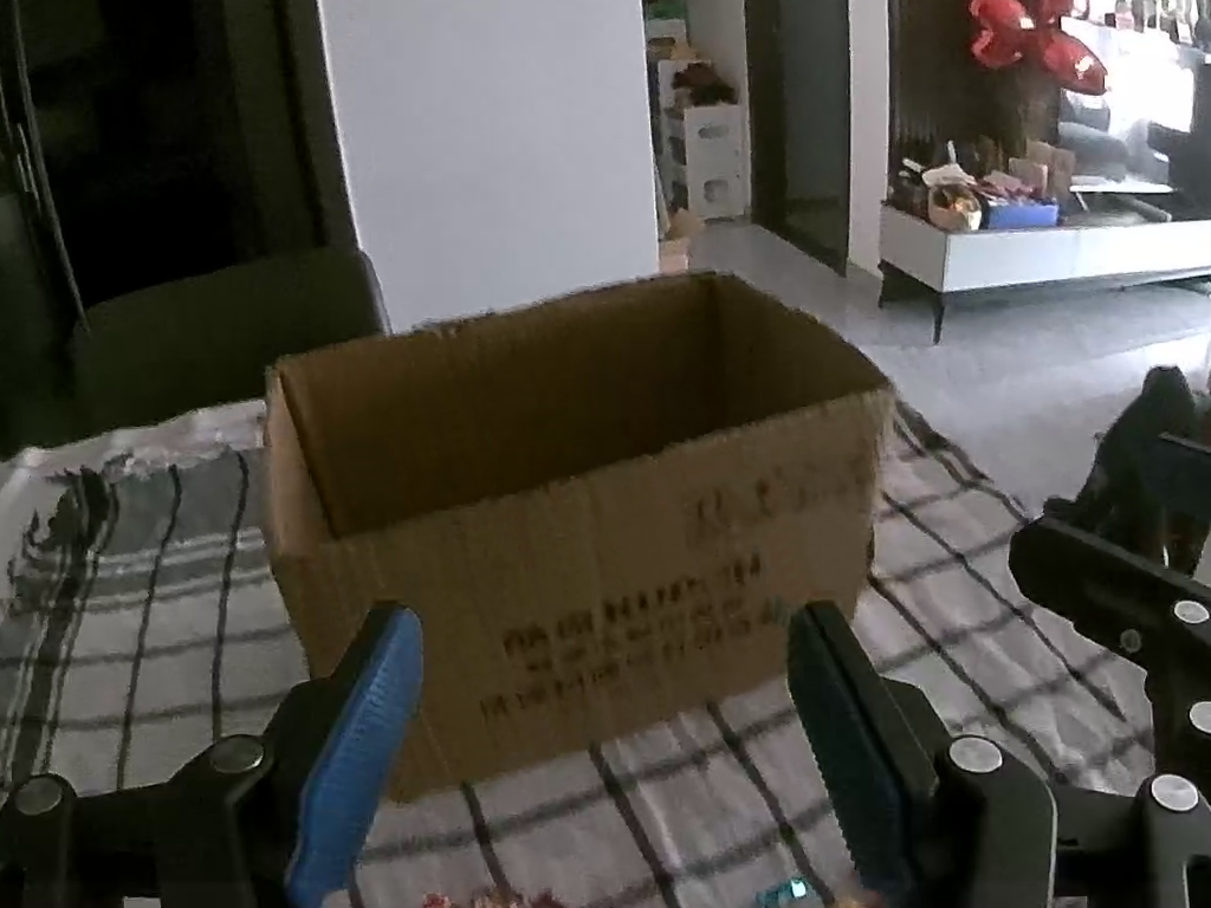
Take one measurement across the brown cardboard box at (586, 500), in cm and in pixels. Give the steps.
Actual size ≈ 20.2 cm
Opposite edges: (536, 305), (644, 724)
Size in the image = √((644 - 536)² + (724 - 305)²) = 433 px
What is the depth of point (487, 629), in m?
0.242
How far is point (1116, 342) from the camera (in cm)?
220.3
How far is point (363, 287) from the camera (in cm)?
68.1
